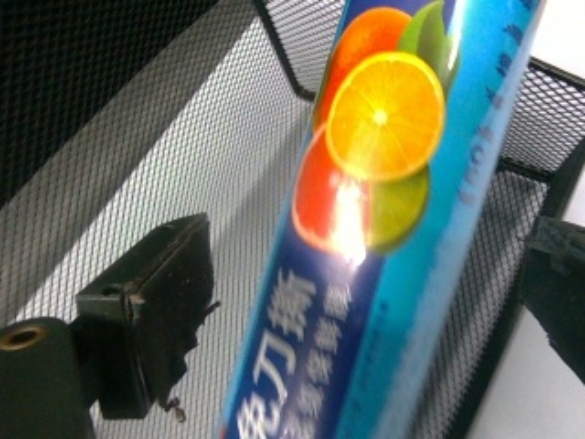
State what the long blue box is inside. The long blue box is inside a black mesh container.
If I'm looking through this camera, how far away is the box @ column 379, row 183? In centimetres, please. 10.0 centimeters
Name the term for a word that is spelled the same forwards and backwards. A palindrome
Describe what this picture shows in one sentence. A long blue box printed with citrus fruit and Chinese characters stands in a black mesh container, with dark gripper fingers on either side of it.
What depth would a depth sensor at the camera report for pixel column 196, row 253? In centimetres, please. 8.8 centimeters
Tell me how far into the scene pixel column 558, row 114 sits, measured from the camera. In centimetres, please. 15.8 centimeters
